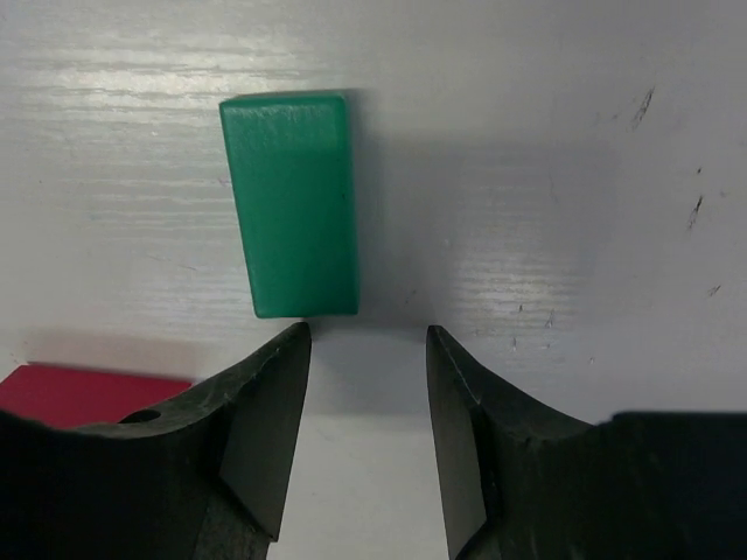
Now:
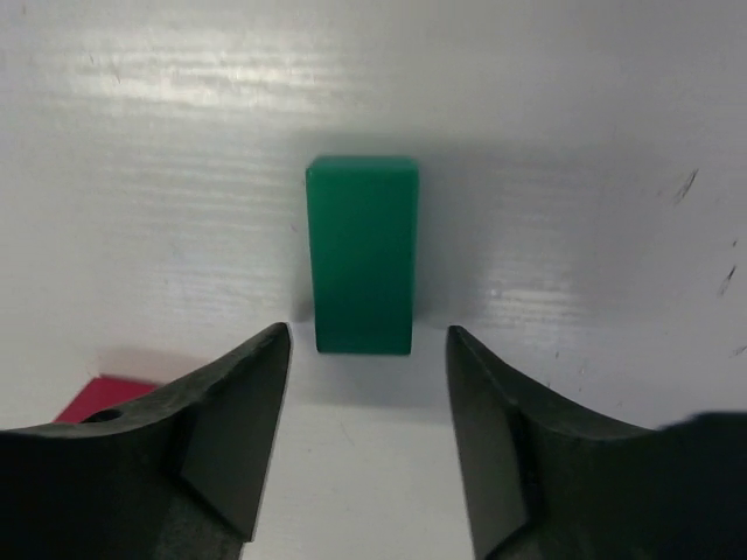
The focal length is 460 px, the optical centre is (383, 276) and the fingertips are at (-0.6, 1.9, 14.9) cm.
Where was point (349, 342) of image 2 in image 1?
[290, 305]
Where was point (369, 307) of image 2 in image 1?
[306, 261]
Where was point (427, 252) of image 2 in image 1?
[368, 201]
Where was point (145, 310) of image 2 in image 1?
[71, 287]
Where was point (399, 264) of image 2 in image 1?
[333, 208]
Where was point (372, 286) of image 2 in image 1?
[307, 236]
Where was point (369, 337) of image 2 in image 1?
[310, 297]
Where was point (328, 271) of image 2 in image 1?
[256, 222]
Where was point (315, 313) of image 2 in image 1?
[248, 271]
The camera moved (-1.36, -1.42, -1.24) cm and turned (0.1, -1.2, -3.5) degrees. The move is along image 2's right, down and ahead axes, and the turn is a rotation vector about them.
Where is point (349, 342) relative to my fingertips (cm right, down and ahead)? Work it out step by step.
Same point in image 1: (290, 305)
Lens distortion: small
Corrected for the turn = (290, 305) rotated by (-0.1, 1.2, 3.5) degrees = (298, 300)
Disparity in x = 298 − 349 = -51 px
Pixels from centre = 298 − 383 = -85 px
Depth = (focal length × move right − pixels from centre × move ahead) / disparity = (460 × (-1.36) − (-85) × (-1.24)) / (-51) = (-625.6 − 105.4) / (-51) = -731 / (-51) = 14.3 cm
Right of the camera = (x − centre x) × depth / focal length = (349 − 383) × 14.3 / 460 = -1.1 cm
Down from the camera = (y − centre y) × depth / focal length = (342 − 276) × 14.3 / 460 = 2.1 cm
Offset = (right, down, depth) − fingertips = (-1.1, 2.1, 14.3) − (-0.6, 1.9, 14.9) = (-0.5, 0.2, -0.6) cm
Would the fingertips close on that exact spot? yes
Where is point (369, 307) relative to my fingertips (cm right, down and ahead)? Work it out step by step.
Same point in image 1: (306, 261)
Lens distortion: small
Corrected for the turn = (306, 261) rotated by (-0.1, 1.2, 3.5) degrees = (317, 257)
Disparity in x = 317 − 369 = -52 px
Pixels from centre = 317 − 383 = -66 px
Depth = (focal length × move right − pixels from centre × move ahead) / disparity = (460 × (-1.36) − (-66) × (-1.24)) / (-52) = (-625.6 − 81.84) / (-52) = -707.44 / (-52) = 13.6 cm
Right of the camera = (x − centre x) × depth / focal length = (369 − 383) × 13.6 / 460 = -0.4 cm
Down from the camera = (y − centre y) × depth / focal length = (307 − 276) × 13.6 / 460 = 0.9 cm
Offset = (right, down, depth) − fingertips = (-0.4, 0.9, 13.6) − (-0.6, 1.9, 14.9) = (0.2, -1.0, -1.3) cm
Would the fingertips close on that exact spot? maybe
